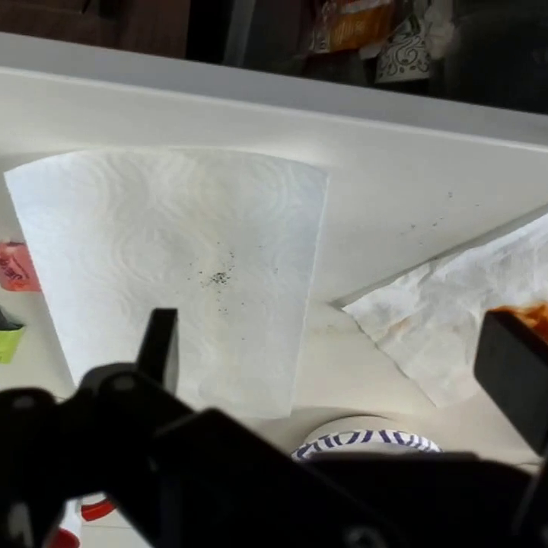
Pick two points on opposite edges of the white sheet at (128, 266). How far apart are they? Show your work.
Actual span ≈ 17.9 cm
Edge pixels: (29, 249), (311, 298)
Span in pixels = √((311 - 29)² + (298 - 249)²) = 286 px
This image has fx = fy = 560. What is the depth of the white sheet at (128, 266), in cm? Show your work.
Depth = focal length × actual span / span in pixels = 560 × 17.9 / 286 = 35.0 cm
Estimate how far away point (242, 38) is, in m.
0.571
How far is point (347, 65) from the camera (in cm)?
78.2
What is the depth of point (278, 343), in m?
0.414
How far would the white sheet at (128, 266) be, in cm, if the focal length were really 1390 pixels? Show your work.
Depth = focal length × actual span / span in pixels = 1390 × 17.9 / 286 = 87.0 cm
